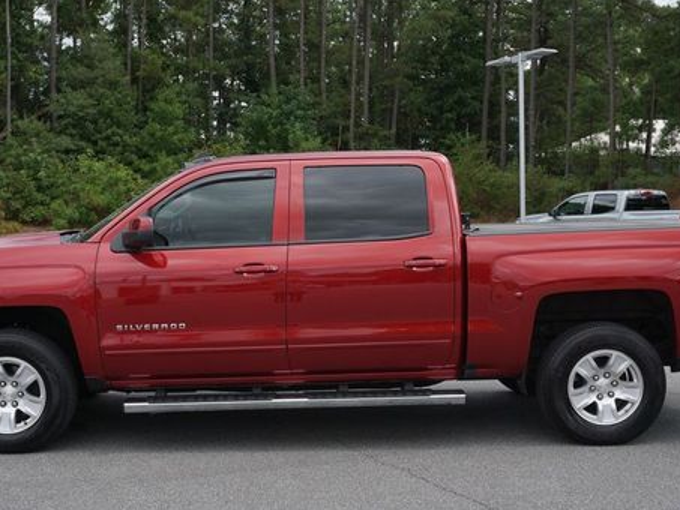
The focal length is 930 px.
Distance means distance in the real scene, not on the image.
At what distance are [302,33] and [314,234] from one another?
47.7 metres

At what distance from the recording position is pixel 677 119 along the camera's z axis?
181 feet

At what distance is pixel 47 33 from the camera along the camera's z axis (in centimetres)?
4990

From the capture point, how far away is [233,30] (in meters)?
60.0

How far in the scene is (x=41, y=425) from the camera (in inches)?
237

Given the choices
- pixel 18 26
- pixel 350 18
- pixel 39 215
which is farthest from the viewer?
pixel 350 18

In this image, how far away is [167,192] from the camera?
6.27 m

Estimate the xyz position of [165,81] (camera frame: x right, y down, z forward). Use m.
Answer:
(-9.50, -9.44, 50.87)

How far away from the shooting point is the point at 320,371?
620cm

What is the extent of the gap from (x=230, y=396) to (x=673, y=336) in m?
3.05

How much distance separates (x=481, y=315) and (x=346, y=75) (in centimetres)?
5206

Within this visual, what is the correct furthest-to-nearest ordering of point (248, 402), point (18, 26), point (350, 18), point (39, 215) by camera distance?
point (350, 18)
point (18, 26)
point (39, 215)
point (248, 402)

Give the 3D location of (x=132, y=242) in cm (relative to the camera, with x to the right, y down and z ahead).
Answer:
(-134, -8, 598)

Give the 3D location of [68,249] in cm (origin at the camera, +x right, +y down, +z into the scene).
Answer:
(-180, -3, 614)

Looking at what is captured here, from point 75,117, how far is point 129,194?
851 cm

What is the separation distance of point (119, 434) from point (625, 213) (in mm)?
17846

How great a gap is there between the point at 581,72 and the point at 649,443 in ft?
176

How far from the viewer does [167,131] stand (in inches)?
1747

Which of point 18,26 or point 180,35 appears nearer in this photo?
point 18,26

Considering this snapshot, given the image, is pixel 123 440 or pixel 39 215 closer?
pixel 123 440

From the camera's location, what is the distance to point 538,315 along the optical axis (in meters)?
6.41

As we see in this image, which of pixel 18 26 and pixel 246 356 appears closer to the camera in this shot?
pixel 246 356

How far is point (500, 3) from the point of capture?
56407mm
